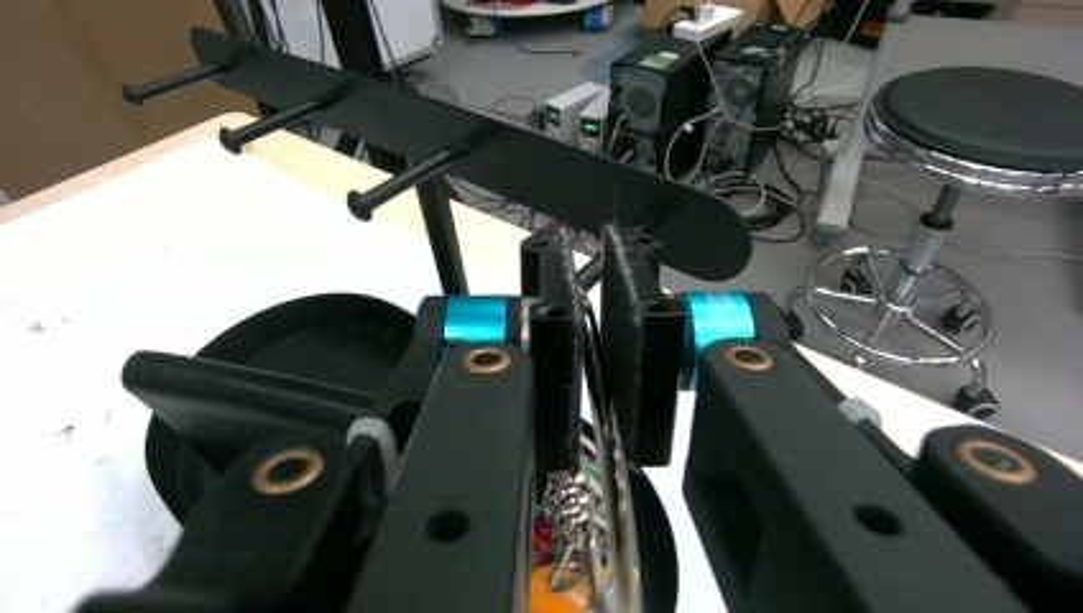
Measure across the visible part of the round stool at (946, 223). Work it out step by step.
Real size ≈ 54.6 cm
Edge pixels: (894, 360), (1005, 69)
Apparent size = sqrt((1005 - 894)^2 + (360 - 69)^2) = 311 px
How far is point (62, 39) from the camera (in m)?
1.462
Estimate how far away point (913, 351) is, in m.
1.134
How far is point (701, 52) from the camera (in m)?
1.451
